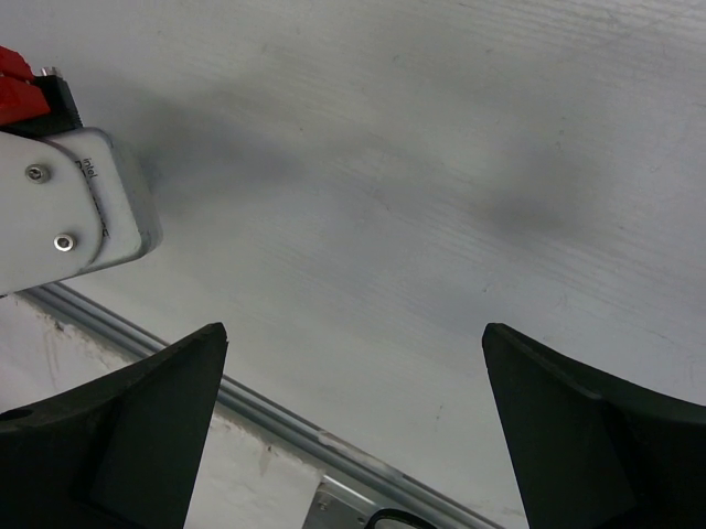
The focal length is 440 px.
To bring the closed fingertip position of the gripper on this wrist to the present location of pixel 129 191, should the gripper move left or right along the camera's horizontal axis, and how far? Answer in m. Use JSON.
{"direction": "left", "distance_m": 0.066}

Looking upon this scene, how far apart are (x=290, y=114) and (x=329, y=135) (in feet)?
0.075

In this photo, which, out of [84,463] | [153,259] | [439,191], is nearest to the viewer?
[84,463]

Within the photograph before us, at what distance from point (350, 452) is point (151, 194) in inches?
8.76

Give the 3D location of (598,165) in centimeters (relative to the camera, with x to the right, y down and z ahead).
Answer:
(9.8, -4.2, 17.6)

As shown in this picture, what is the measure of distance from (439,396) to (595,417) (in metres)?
0.184

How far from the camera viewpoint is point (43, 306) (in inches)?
14.96

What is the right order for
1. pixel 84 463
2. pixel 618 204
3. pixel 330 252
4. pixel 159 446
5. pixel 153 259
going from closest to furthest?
pixel 84 463 < pixel 159 446 < pixel 618 204 < pixel 330 252 < pixel 153 259

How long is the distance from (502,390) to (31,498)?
0.114m

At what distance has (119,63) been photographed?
24.4 cm

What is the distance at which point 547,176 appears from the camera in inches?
7.30

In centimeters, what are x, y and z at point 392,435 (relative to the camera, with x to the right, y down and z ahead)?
(2.2, 11.1, 28.6)

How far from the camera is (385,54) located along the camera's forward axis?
18.9 centimetres

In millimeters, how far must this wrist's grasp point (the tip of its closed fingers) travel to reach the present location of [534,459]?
66

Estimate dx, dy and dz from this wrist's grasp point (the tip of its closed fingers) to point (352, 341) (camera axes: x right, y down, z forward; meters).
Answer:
(-0.002, 0.021, 0.116)

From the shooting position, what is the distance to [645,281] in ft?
0.617

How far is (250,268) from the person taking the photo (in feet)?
0.889

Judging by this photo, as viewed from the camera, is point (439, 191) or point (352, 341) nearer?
point (439, 191)

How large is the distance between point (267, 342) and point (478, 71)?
0.207 meters

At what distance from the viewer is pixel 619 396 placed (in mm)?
81

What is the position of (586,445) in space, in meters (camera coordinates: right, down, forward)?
(0.044, 0.035, 0.083)

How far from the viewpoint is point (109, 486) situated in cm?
8.0

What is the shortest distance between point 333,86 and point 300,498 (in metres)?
0.307

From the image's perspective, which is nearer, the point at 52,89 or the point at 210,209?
the point at 52,89

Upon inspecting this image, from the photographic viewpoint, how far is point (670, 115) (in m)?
0.161

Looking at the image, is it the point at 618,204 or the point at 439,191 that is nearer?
the point at 618,204

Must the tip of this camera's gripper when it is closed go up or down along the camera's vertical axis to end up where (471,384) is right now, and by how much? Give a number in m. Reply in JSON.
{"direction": "down", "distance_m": 0.043}
